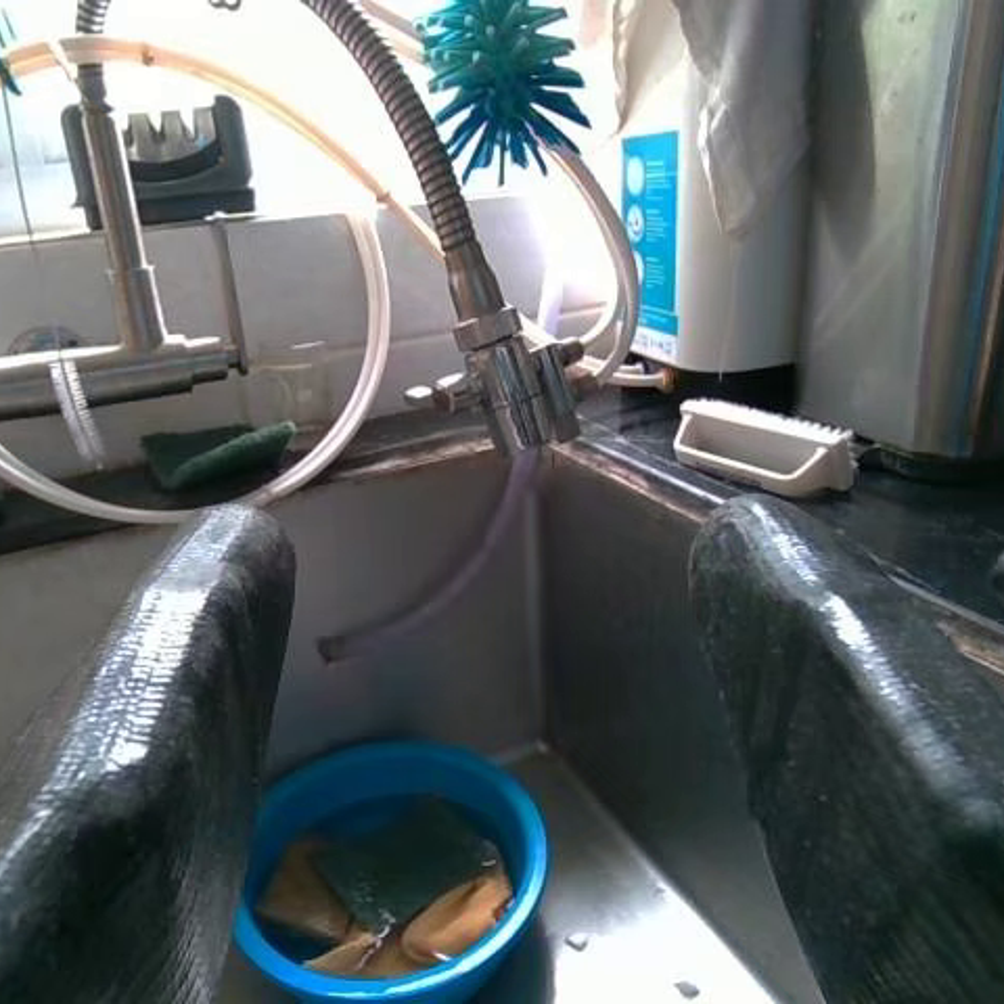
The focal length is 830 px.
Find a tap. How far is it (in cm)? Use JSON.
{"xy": [503, 388], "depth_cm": 29.2}
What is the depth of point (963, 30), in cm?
29.3
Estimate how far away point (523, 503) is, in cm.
47.3
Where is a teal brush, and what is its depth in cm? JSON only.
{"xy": [503, 72], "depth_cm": 29.0}
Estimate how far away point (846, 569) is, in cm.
7.6
